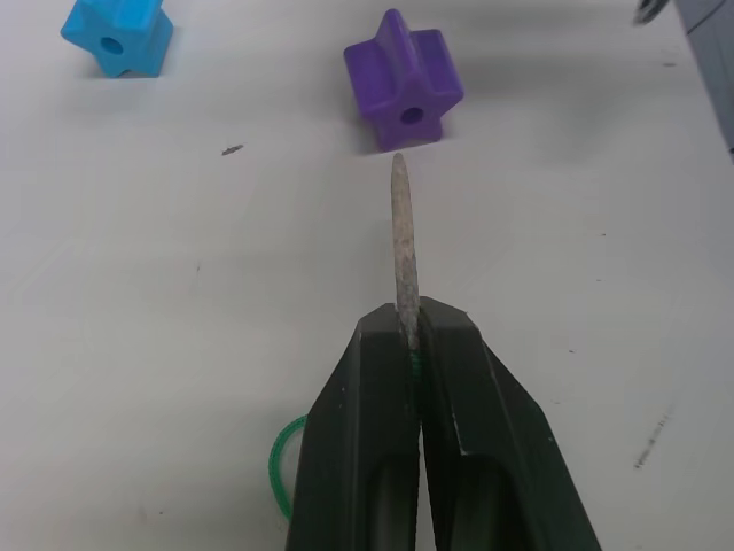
Prompt: depth from camera for the surface at (98,41)
Response: Depth: 6.5in.

Prompt: The surface at (358,121) nearer to the lens than the surface at (246,513)? True or false?
Response: False.

Prompt: How much distance lies between the surface at (356,153) and the surface at (246,513), point to point?
Response: Around 4.3in.

Prompt: Say whether the surface at (356,153) sits closer to the lens than the surface at (202,21) does. True or false?
Response: True.

